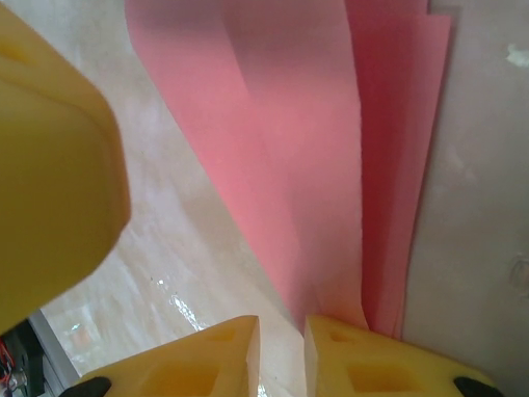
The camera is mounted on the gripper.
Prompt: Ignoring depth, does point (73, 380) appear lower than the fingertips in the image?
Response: Yes

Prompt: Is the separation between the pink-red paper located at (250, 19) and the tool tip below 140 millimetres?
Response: Yes

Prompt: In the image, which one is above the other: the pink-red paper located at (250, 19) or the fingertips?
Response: The pink-red paper located at (250, 19)

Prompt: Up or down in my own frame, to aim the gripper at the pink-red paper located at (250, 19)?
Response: Up

